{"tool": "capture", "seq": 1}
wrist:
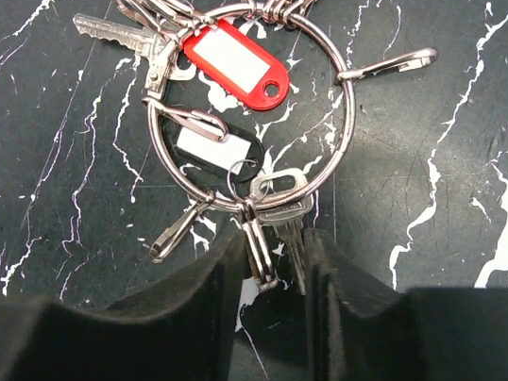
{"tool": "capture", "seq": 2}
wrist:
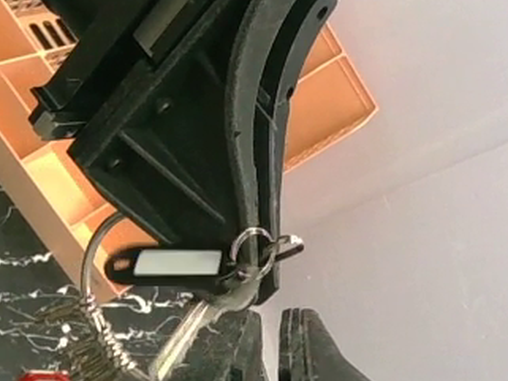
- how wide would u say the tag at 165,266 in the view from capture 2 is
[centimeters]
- About 1.4 cm across.
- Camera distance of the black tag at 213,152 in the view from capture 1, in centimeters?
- The camera is 15.4 cm from the black tag at 213,152 in the view from capture 1.
